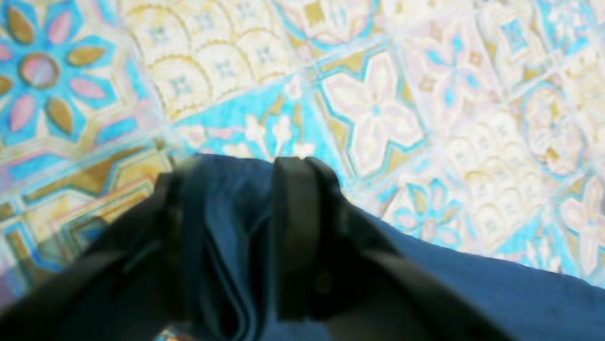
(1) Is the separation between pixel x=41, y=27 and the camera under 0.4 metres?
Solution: Yes.
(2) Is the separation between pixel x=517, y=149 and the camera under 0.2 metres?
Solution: No.
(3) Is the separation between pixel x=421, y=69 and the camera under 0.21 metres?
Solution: No.
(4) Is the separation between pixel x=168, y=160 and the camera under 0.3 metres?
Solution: Yes.
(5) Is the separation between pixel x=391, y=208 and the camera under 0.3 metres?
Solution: Yes.
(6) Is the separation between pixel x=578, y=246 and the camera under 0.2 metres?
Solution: No.
